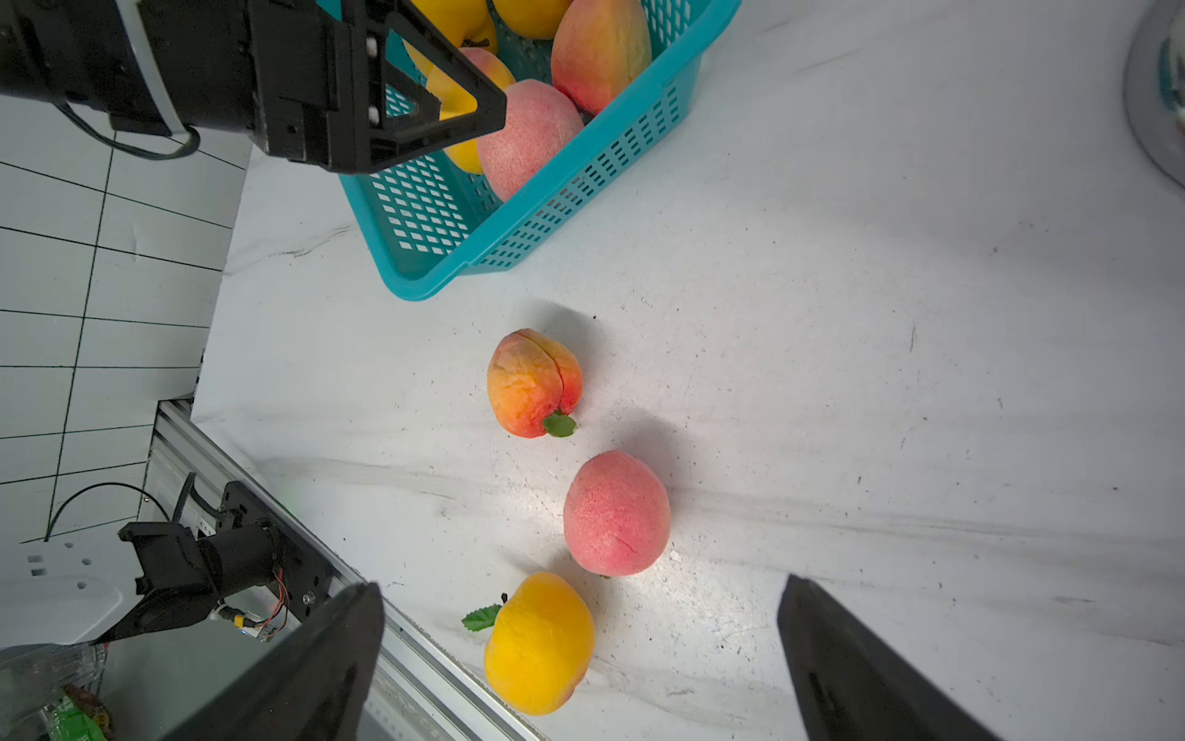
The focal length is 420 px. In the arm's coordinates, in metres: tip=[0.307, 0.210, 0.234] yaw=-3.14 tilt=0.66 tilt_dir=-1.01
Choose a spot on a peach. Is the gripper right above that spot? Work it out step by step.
Peach: at (615, 505)
Going straight down, the gripper lands at: (695, 474)
Gap right in the image ≈ -0.041 m
Gap up in the image ≈ -0.012 m
Image right, in the arm's axes = (cos(yaw), sin(yaw)) = (cos(-3.14), sin(-3.14)) = (-1.000, -0.002)
Image up, in the arm's axes = (-sin(yaw), cos(yaw)) = (0.002, -1.000)
Move = gap right × image right + gap up × image up = -0.041 × (-1.000, -0.002) + (-0.012) × (0.002, -1.000) = (0.041, 0.012) m
Target = tip + move = (0.307, 0.210) + (0.041, 0.012) = (0.348, 0.222) m
Distance to move = √(0.041² + 0.012²) = 0.043 m
Lined up (within 0.02 m)? 0.043 ≥ 0.02, so no
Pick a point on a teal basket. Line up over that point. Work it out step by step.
Teal basket: at (438, 225)
Going straight down, the gripper lands at: (695, 474)
Gap right in the image ≈ -0.194 m
Gap up in the image ≈ 0.179 m
Image right, in the arm's axes = (cos(yaw), sin(yaw)) = (cos(-3.14), sin(-3.14)) = (-1.000, -0.002)
Image up, in the arm's axes = (-sin(yaw), cos(yaw)) = (0.002, -1.000)
Move = gap right × image right + gap up × image up = -0.194 × (-1.000, -0.002) + 0.179 × (0.002, -1.000) = (0.194, -0.179) m
Target = tip + move = (0.307, 0.210) + (0.194, -0.179) = (0.501, 0.031) m
Distance to move = √(0.194² + (-0.179)²) = 0.264 m
Lined up already (within 0.02 m)? 0.264 ≥ 0.02, so no
